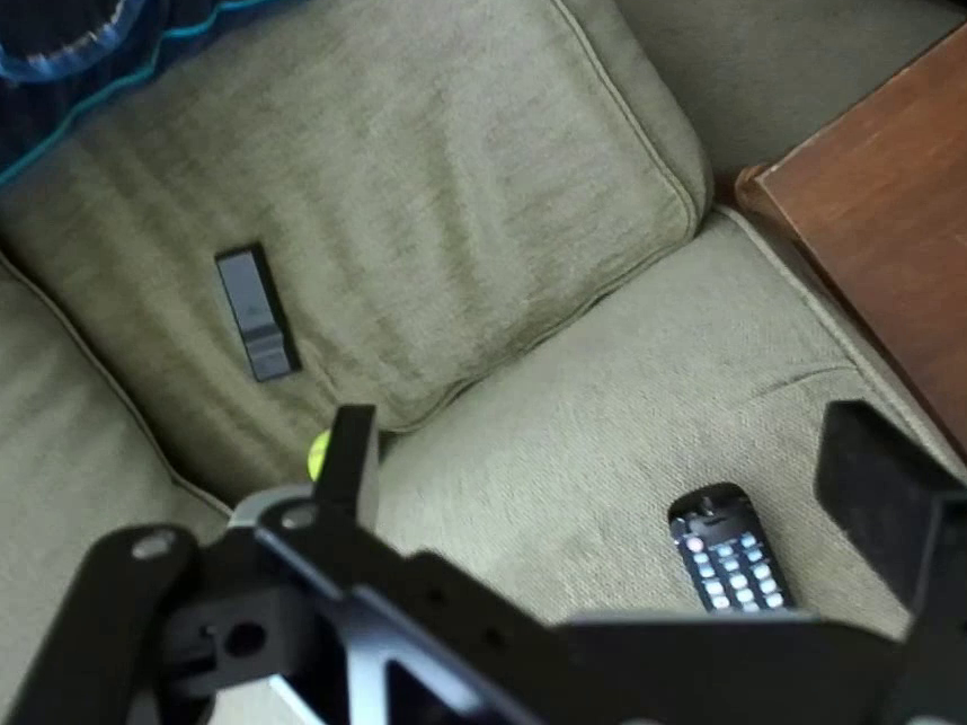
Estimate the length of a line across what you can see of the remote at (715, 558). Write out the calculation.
Real span ≈ 4.8 cm
Edges: (687, 570), (766, 539)
Span in pixels = √((766 - 687)² + (570 - 539)²) = 85 px
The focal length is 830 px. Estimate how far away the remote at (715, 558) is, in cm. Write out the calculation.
Distance from the camera = focal length · real span / span in pixels = 830 · 4.8 / 85 = 46.9 cm
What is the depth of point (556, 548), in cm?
54.8
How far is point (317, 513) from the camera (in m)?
0.116
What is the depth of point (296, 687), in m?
0.113
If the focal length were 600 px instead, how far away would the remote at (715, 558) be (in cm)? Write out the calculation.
Distance from the camera = focal length · real span / span in pixels = 600 · 4.8 / 85 = 33.9 cm
